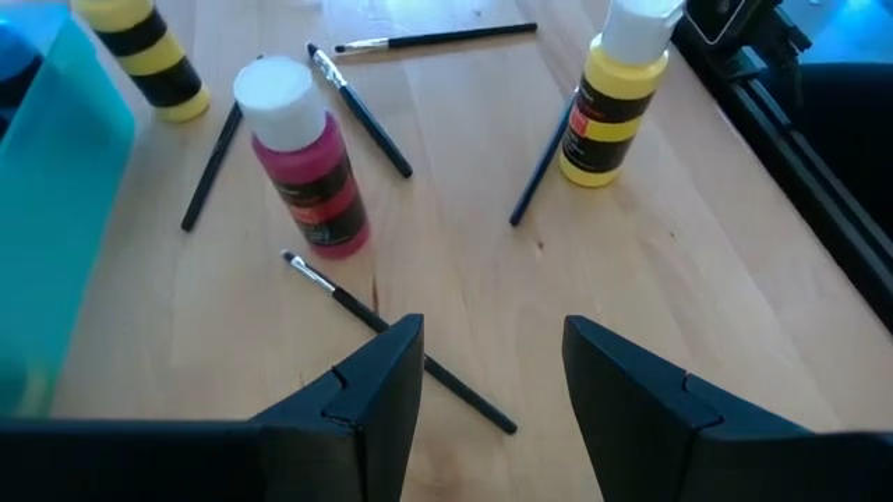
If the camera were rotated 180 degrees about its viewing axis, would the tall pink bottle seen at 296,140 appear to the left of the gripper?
no

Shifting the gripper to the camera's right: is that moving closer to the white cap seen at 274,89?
no

